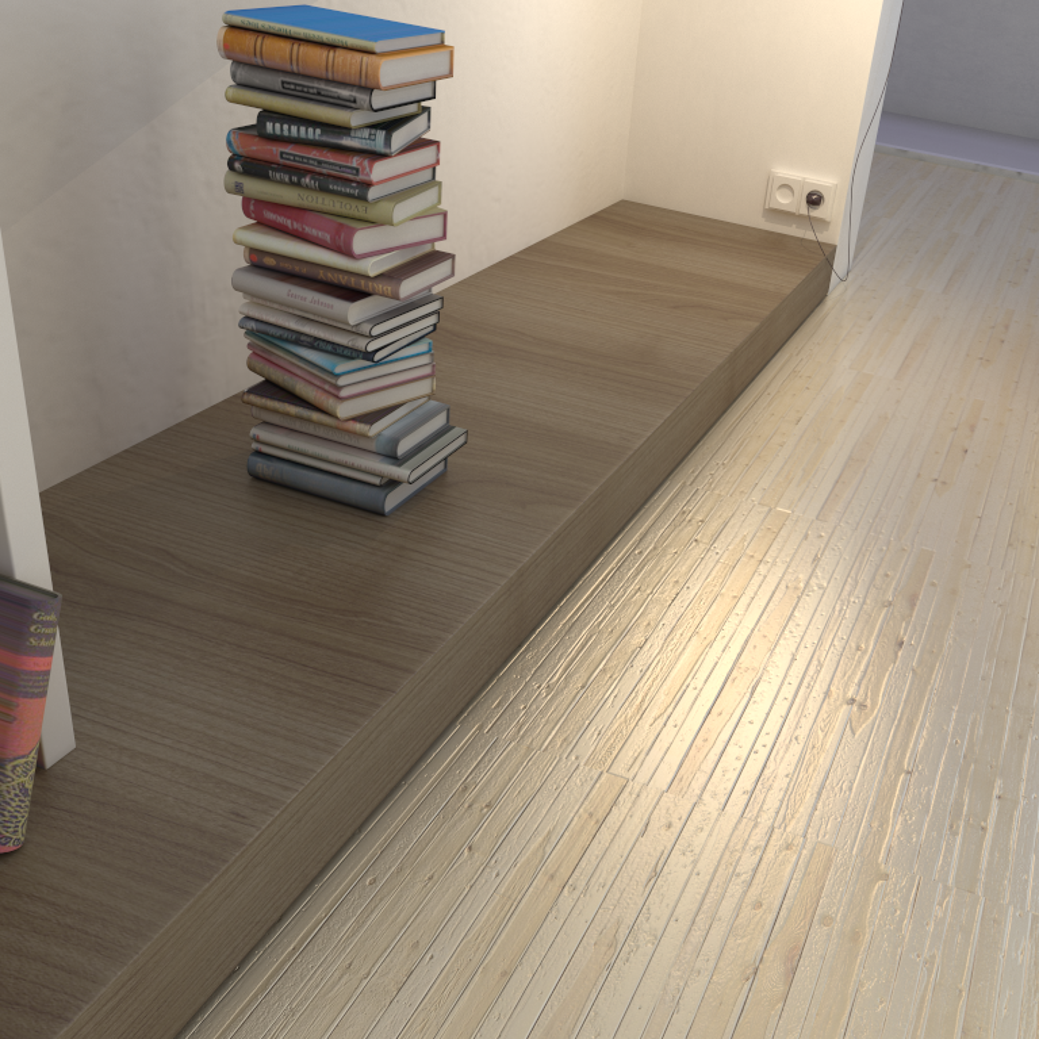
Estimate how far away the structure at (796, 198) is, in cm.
363.2
